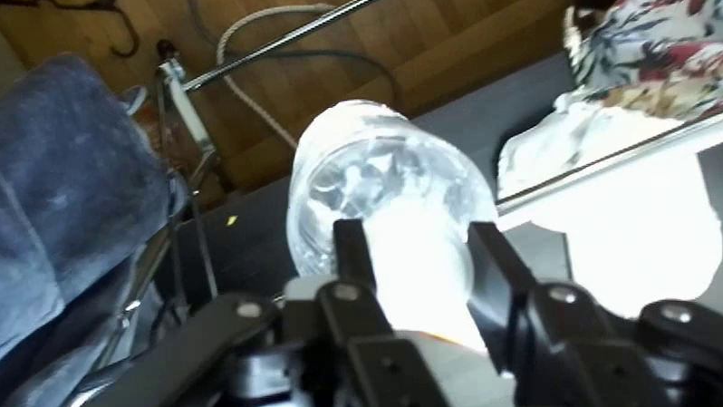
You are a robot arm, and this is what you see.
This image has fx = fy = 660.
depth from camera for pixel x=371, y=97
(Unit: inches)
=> 51.3 in
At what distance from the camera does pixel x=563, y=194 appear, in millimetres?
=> 478 mm
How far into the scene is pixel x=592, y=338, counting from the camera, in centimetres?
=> 11.7 cm
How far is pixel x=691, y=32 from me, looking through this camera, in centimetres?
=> 60.4 cm
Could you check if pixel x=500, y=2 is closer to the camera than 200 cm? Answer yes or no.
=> Yes
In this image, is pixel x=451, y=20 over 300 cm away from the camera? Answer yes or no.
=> No
